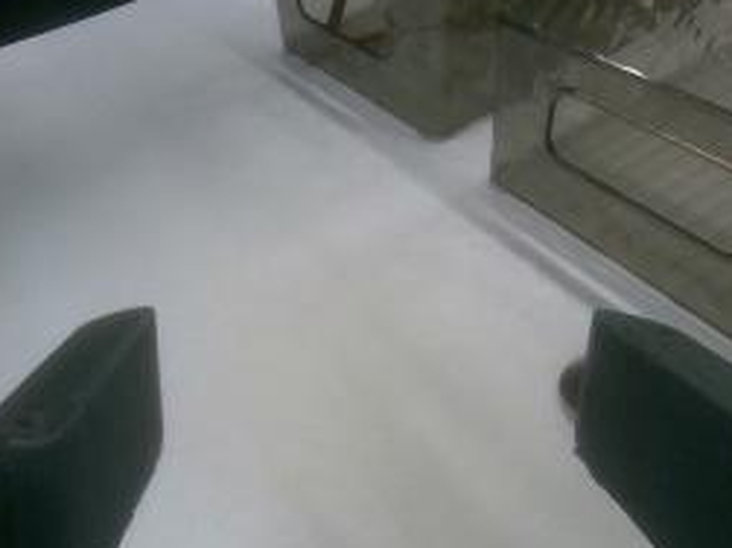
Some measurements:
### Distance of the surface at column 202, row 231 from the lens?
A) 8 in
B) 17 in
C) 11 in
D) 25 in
C

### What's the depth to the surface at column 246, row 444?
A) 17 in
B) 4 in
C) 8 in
C

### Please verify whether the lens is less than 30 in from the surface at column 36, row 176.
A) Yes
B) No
A

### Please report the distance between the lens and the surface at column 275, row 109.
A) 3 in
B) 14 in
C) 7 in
B

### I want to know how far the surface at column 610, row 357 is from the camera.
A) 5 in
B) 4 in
B

